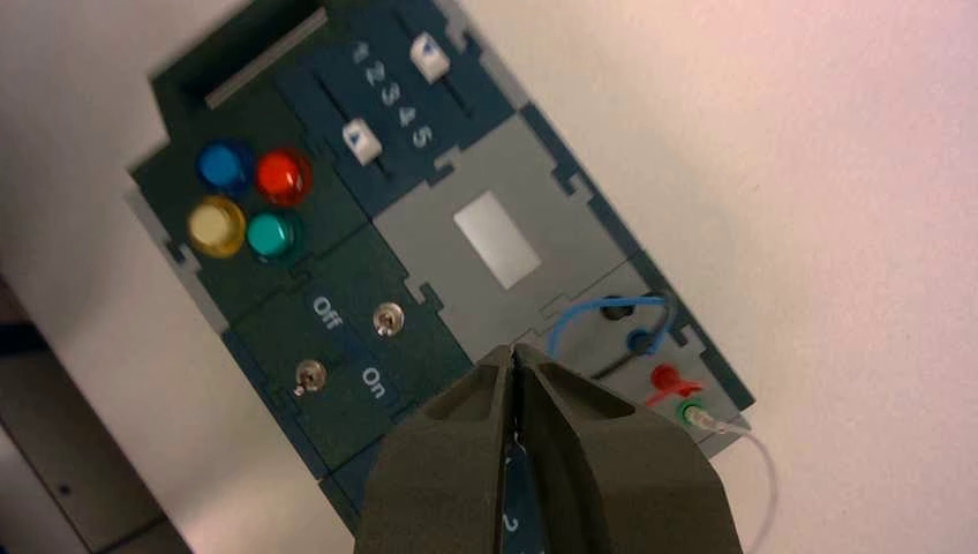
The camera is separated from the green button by 26 cm.
